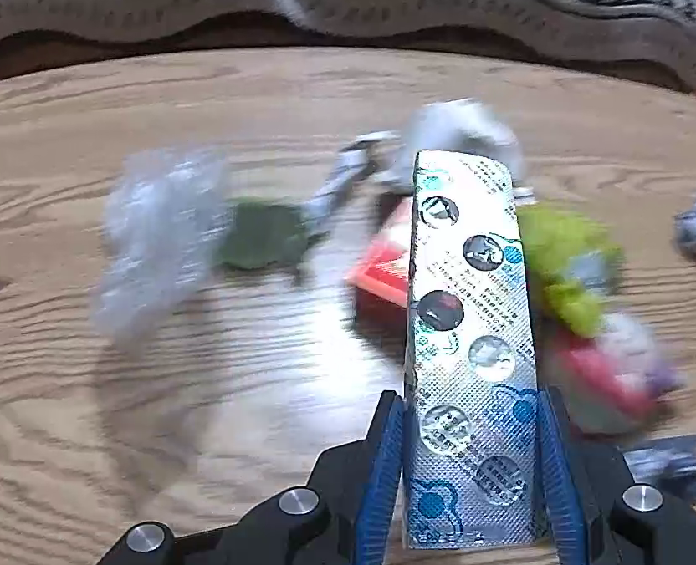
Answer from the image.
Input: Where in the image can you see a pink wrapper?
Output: (x=618, y=370)
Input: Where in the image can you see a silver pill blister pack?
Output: (x=469, y=320)
